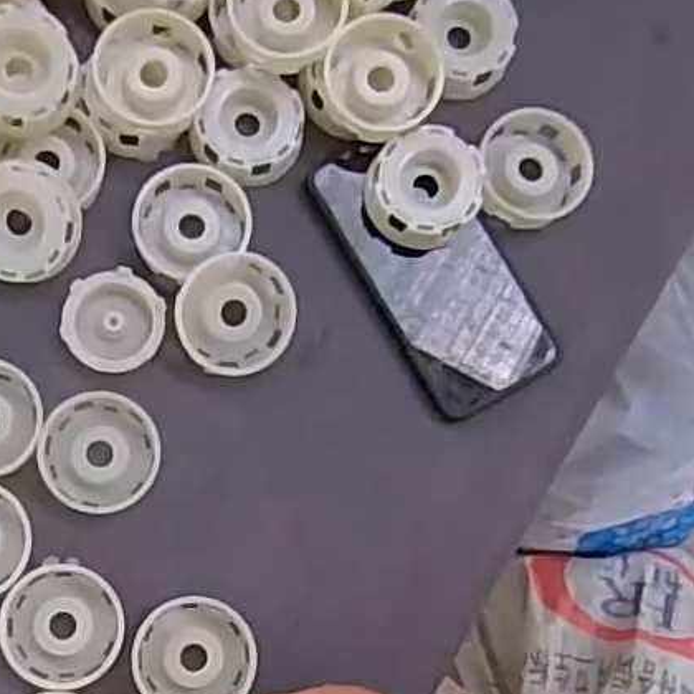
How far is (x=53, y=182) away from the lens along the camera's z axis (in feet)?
1.56

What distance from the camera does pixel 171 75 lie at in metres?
0.51

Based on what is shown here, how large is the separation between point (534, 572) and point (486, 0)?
522mm

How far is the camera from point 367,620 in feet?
1.60

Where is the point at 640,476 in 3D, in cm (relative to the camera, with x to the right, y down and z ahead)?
(21.0, 10.0, 72.6)

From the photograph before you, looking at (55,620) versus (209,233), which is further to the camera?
(209,233)

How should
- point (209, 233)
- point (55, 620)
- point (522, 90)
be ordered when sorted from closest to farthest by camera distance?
point (55, 620)
point (209, 233)
point (522, 90)

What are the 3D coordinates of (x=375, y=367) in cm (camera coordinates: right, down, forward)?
(1.3, 1.3, 51.7)

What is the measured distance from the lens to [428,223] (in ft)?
1.67

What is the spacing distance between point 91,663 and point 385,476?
0.18 meters

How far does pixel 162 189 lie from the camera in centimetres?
51.4

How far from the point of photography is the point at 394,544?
50.1cm

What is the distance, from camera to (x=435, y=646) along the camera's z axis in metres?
0.49

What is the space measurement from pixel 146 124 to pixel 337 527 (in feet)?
0.77

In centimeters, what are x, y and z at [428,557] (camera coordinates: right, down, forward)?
(4.2, 11.3, 49.9)

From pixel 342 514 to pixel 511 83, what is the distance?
0.26 m

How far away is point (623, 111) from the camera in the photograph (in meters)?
0.57

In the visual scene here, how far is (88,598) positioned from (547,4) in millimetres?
409

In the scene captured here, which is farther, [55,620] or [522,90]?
[522,90]

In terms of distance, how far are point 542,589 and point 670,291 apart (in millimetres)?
380

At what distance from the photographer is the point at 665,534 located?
2.972ft

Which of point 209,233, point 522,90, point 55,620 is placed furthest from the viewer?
point 522,90
